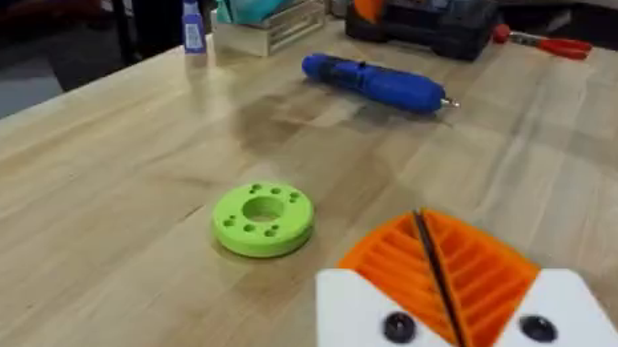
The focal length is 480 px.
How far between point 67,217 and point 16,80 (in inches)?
48.36

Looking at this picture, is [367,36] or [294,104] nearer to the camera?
[294,104]

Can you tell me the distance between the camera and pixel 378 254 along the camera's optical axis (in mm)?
166

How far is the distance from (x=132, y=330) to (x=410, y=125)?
0.407 meters

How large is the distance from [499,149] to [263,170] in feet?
0.901

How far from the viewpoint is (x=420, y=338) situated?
0.430 ft

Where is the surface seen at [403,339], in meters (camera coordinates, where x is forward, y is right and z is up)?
(0.131, 0.026, -0.046)

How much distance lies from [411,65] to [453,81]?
0.078m

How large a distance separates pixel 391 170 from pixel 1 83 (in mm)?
1369

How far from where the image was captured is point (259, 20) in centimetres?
75.0

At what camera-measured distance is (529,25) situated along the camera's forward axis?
4.183 ft

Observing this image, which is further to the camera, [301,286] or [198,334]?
[301,286]

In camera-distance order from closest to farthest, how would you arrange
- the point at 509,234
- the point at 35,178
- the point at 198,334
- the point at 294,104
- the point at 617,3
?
1. the point at 198,334
2. the point at 509,234
3. the point at 35,178
4. the point at 294,104
5. the point at 617,3

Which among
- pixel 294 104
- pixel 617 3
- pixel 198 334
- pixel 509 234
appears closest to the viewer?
pixel 198 334

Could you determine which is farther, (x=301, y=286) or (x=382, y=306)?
(x=301, y=286)

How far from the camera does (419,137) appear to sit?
0.584m

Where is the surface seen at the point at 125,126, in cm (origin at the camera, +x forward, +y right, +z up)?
(58.6, -22.0, 5.5)

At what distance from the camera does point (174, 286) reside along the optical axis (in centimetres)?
37.6

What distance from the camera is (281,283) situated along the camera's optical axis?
38.1 cm

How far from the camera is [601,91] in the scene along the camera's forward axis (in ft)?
2.336

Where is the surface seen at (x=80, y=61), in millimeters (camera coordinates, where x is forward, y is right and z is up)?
(2477, -1151, 559)

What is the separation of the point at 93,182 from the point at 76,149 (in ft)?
0.242

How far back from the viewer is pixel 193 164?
1.717 ft
